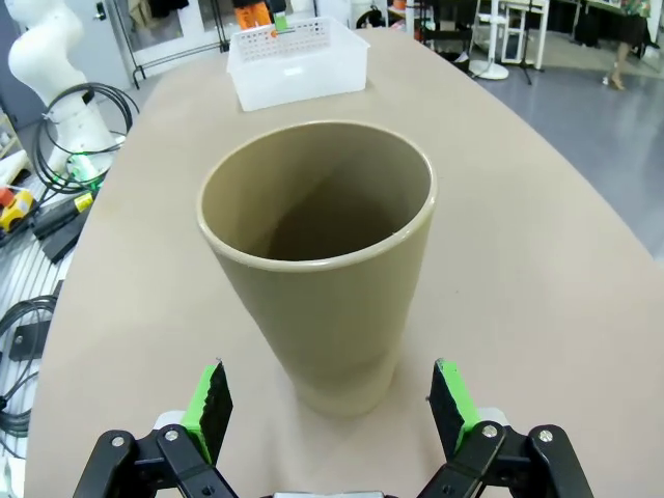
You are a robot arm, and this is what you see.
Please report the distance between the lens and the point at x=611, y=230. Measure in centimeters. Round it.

31 cm.

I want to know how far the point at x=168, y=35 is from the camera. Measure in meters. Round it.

3.11 m.

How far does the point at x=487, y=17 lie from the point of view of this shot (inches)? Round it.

90 in.

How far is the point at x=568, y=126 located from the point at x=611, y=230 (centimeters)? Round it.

232 cm.

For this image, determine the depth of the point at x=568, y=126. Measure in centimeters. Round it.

205 cm.

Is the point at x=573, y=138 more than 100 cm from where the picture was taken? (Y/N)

Y.

